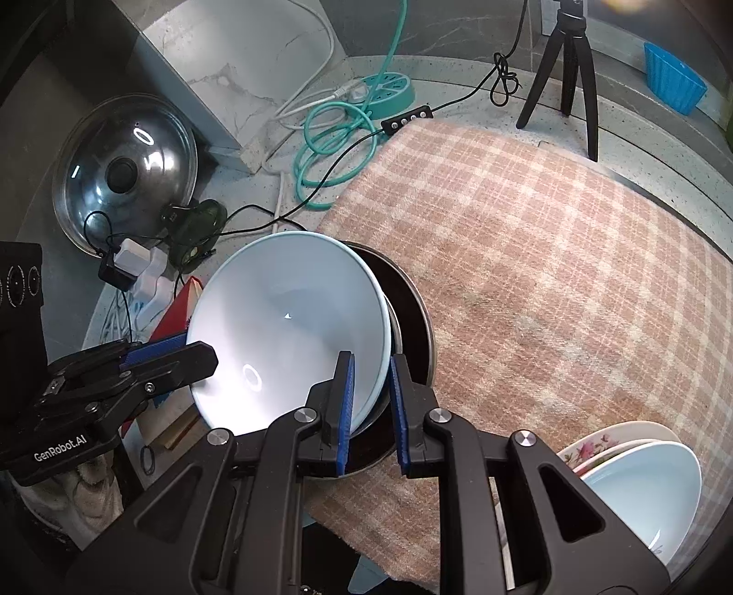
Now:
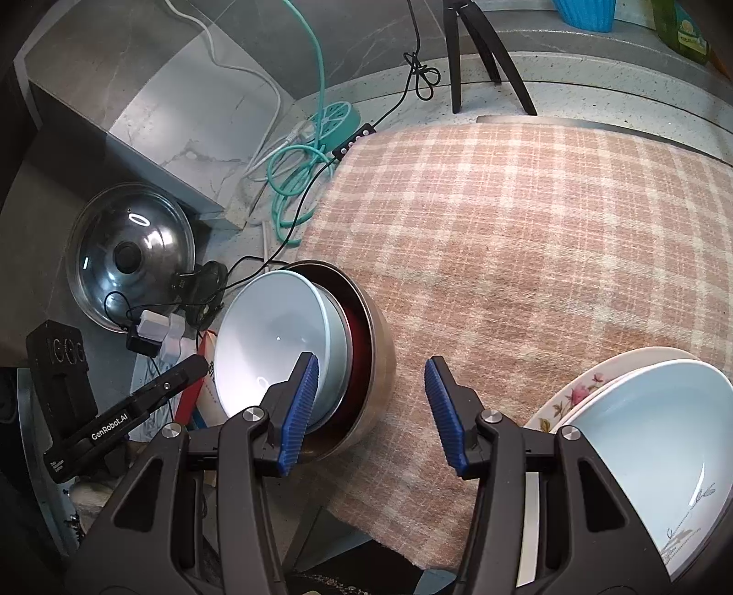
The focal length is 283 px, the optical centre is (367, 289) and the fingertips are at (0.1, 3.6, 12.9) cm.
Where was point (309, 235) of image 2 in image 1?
[340, 205]
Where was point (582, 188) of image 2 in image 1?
[629, 255]
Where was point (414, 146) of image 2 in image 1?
[477, 148]
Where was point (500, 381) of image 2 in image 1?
[516, 418]
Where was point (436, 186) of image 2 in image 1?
[495, 200]
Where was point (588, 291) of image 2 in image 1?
[612, 355]
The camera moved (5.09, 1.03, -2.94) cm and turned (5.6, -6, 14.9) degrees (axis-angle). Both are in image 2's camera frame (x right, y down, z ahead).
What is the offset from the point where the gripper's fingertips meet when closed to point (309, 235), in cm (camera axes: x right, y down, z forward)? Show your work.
Same point in image 1: (340, 205)
Lens distortion: small
With the camera's turn undone = (340, 205) rotated by (-5.6, 6, -14.9) degrees = (353, 240)
Parallax in x = 353 − 309 = 44 px
Pixels from centre = 353 − 367 = -14 px
Depth = (focal length × move right − pixels from centre × move ahead) ÷ parallax = (283 × 5.09 − (-14) × (-2.94)) ÷ 44 = (1440.47 − 41.16) ÷ 44 = 1399.31 ÷ 44 = 31.8 cm
Right of the camera ≈ -6.7 cm
Down from the camera ≈ -6.3 cm
From the fingertips = (right, down, depth) − fingertips = (-6.7, -6.3, 31.8) − (0.1, 3.6, 12.9) = (-6.8, -9.9, 18.9) cm
Would closing now pinch that exact spot? no
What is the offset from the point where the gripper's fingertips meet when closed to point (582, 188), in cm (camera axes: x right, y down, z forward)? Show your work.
Same point in image 1: (629, 255)
Lens distortion: too large to triangulate
Depth by eye ≈ 17.7 cm
Right of the camera ≈ 18.2 cm
Down from the camera ≈ -8.5 cm
From the fingertips = (right, down, depth) − fingertips = (18.2, -8.5, 17.7) − (0.1, 3.6, 12.9) = (18.1, -12.1, 4.8) cm
Would closing now pinch that exact spot? no
